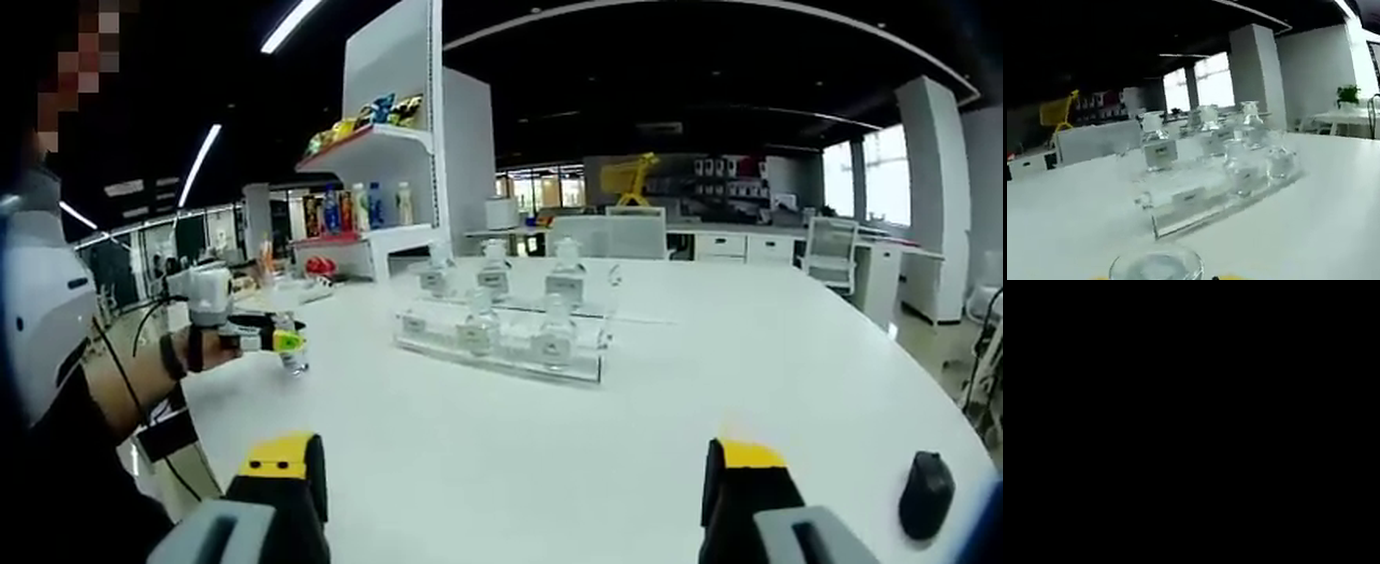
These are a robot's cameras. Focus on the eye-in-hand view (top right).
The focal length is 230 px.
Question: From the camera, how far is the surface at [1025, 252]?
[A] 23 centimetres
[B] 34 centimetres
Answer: [A] 23 centimetres

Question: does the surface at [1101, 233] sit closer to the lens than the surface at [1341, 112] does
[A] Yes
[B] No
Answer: [A] Yes

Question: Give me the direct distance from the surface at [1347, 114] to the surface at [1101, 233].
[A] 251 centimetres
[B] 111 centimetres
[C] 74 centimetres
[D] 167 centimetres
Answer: [A] 251 centimetres

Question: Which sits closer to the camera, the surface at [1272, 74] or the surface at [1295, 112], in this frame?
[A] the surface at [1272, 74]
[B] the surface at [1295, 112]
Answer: [A] the surface at [1272, 74]

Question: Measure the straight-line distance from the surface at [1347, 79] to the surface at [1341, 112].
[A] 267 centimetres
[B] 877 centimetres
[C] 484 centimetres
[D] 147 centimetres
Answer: [A] 267 centimetres

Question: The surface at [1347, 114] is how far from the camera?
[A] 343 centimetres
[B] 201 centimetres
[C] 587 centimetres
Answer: [B] 201 centimetres

